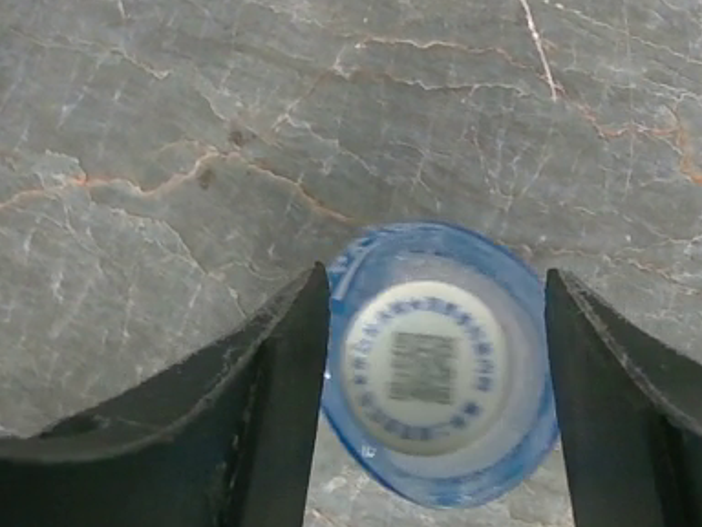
### check: width of the white cap < 2.4 in? Yes or no?
Yes.

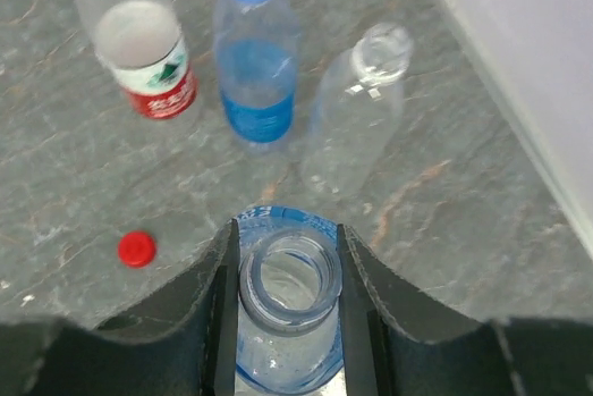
### check: width of the red cap near <136, 247> < 0.65 in? Yes or no?
No.

